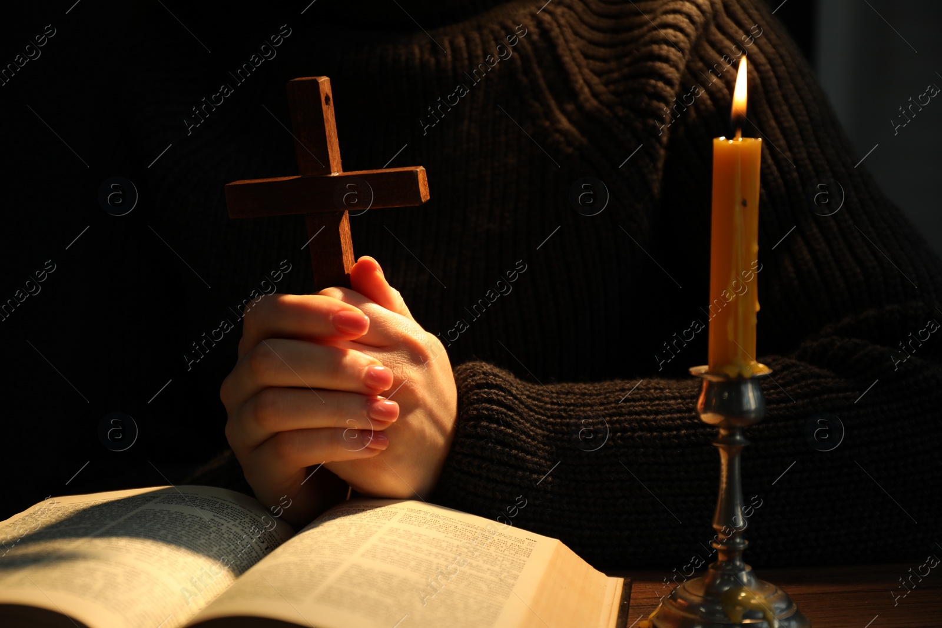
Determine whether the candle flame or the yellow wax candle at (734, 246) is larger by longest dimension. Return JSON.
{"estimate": "yellow wax candle"}

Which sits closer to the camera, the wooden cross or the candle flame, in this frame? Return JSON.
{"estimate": "candle flame"}

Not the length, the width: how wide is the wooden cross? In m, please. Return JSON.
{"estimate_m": 0.094}

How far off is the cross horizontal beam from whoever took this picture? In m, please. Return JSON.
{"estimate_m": 0.533}

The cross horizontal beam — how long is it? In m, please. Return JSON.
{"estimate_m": 0.096}

